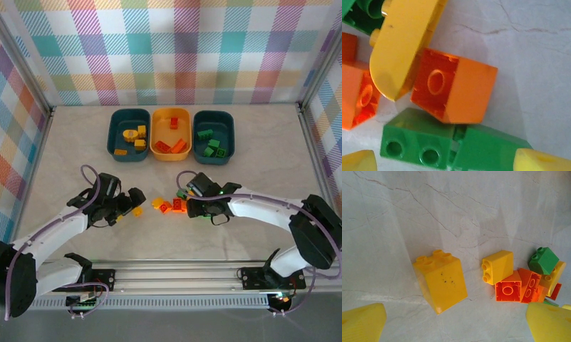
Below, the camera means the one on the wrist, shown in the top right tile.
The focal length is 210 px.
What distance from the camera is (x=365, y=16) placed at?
0.370 feet

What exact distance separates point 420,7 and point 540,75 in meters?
0.077

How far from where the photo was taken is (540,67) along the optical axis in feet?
0.408

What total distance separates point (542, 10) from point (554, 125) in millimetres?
66

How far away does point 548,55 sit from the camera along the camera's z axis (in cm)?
12.3

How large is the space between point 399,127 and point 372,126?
0.146ft

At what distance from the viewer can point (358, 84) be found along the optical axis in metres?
0.098

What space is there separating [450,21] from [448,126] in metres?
0.060

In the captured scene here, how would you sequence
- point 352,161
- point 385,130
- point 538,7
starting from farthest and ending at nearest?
1. point 538,7
2. point 385,130
3. point 352,161

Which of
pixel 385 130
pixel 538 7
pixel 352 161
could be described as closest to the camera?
pixel 352 161

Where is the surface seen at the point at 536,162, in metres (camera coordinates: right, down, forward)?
(0.028, 0.027, 0.077)

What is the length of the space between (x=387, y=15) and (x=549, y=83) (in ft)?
0.313

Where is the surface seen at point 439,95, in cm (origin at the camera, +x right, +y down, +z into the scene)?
(-0.8, 0.5, 10.2)

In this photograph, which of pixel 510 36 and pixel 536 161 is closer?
pixel 536 161

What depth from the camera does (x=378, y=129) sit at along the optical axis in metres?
0.133

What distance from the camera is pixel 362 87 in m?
0.103

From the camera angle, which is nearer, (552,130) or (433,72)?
(433,72)

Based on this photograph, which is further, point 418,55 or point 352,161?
point 418,55

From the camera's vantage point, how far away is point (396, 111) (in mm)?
131

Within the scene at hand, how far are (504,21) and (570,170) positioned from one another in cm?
8.2

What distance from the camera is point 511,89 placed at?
0.126m

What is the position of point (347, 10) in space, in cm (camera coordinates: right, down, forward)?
(-5.1, -3.5, 9.5)

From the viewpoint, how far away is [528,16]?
122mm
